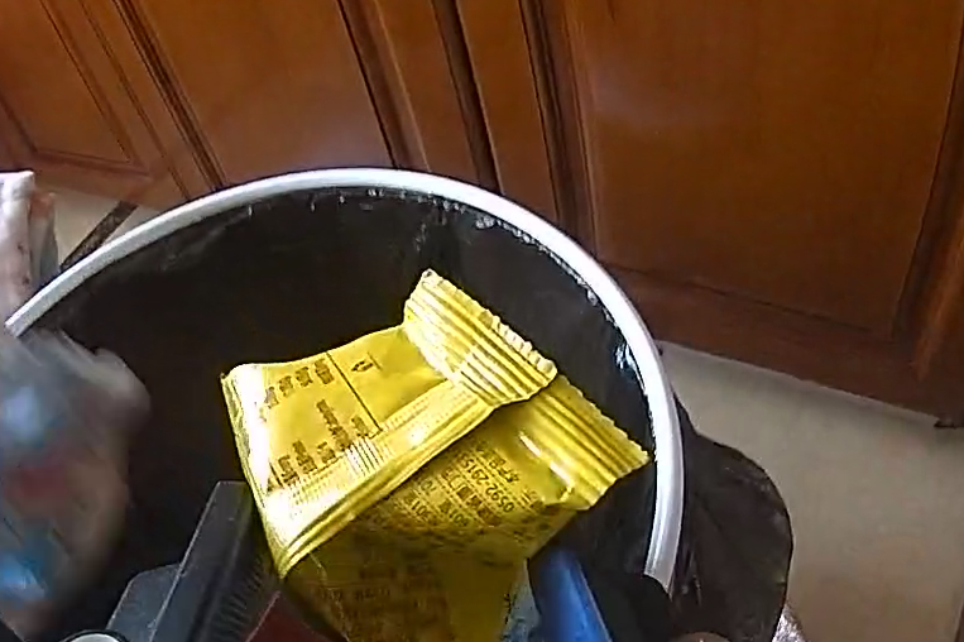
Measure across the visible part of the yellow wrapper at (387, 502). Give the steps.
Real span: about 5.0 cm
Opposite edges: (306, 602), (521, 339)
Apparent span = sqrt((521 - 306)^2 + (602 - 339)^2) = 340 px
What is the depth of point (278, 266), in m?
0.24
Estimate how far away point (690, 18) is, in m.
0.43
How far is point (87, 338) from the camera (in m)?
0.23
